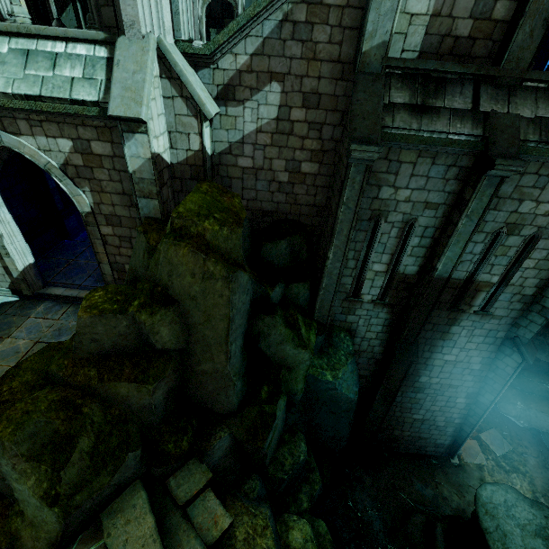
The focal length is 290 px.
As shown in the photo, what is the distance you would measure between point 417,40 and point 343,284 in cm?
646

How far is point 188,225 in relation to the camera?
6331mm

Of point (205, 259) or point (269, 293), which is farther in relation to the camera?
point (269, 293)

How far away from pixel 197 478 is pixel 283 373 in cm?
297

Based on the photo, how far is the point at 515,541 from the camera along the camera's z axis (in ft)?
25.4

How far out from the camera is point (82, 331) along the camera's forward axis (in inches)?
221

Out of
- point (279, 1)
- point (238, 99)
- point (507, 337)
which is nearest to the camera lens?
point (279, 1)

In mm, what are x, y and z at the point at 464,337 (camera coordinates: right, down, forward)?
(6892, 2259, 10501)

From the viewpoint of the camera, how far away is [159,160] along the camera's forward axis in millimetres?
7098

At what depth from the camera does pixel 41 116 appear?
668cm

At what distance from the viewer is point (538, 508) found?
27.2 feet

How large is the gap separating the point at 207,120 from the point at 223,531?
9429 millimetres

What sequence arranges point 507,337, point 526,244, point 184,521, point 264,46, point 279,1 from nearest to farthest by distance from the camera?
1. point 184,521
2. point 279,1
3. point 264,46
4. point 526,244
5. point 507,337

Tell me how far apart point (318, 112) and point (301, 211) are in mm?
2757

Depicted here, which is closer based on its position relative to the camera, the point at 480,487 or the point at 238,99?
the point at 238,99

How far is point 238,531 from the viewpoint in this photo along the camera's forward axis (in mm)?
6162

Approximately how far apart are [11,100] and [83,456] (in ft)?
25.0

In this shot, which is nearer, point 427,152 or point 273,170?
point 427,152

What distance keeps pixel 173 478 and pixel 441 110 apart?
10.1 meters

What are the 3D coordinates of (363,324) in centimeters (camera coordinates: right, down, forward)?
(321, 180, 1048)

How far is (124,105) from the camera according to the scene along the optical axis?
600 centimetres

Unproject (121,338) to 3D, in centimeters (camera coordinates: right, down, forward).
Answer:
(-315, 132, 592)

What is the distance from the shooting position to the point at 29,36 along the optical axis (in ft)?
20.5
